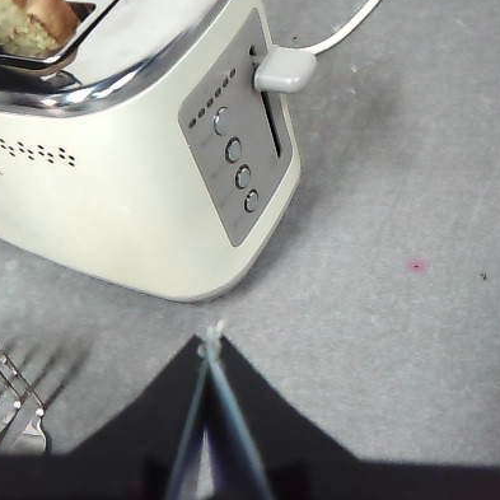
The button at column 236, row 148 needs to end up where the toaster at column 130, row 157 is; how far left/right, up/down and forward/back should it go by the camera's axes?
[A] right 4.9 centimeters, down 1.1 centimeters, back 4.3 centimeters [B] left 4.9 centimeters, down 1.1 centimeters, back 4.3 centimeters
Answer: [B]
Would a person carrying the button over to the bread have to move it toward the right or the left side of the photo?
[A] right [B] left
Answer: [B]
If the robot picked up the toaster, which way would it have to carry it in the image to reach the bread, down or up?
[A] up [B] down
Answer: [A]
